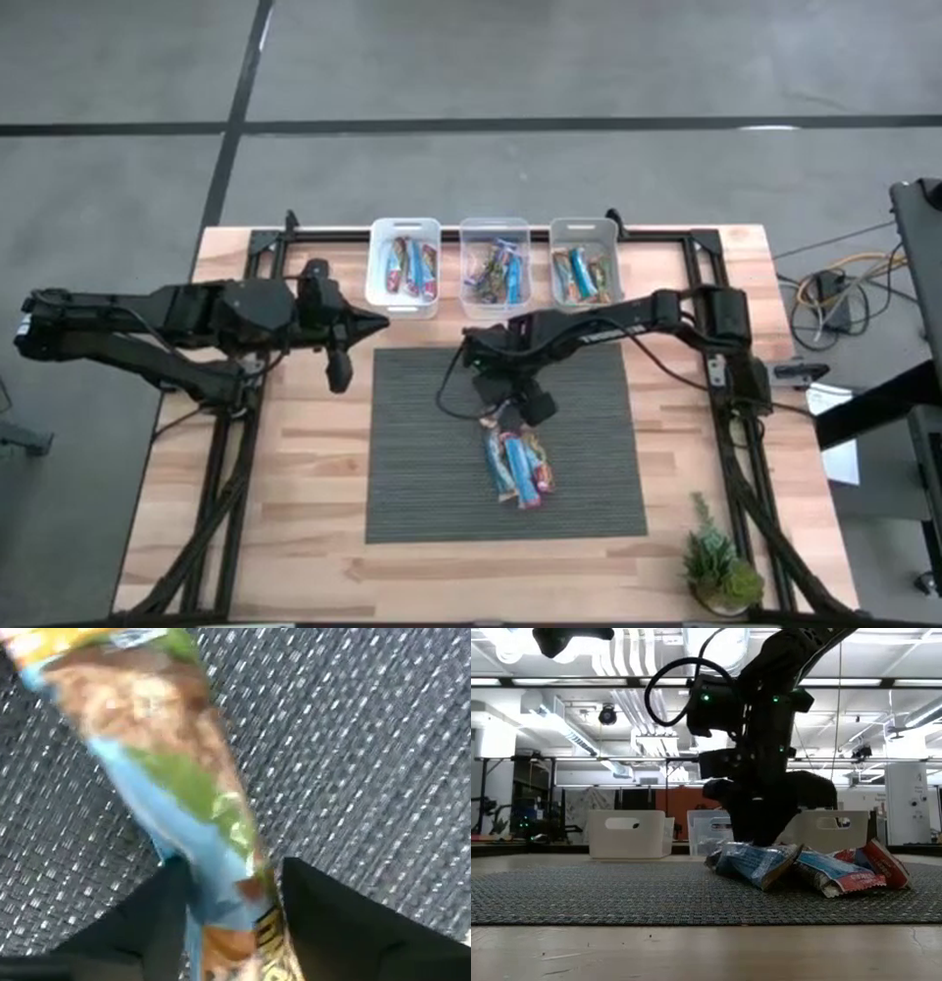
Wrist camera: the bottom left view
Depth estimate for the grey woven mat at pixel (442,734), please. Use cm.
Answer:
12.3 cm.
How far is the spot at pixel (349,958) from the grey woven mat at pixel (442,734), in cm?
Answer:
8.5 cm.
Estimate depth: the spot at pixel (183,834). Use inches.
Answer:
3.6 in.
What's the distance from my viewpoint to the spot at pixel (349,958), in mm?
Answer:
71 mm.
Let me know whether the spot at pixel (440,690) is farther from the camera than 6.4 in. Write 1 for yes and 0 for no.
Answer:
0
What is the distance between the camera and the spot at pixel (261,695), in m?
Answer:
0.110 m.
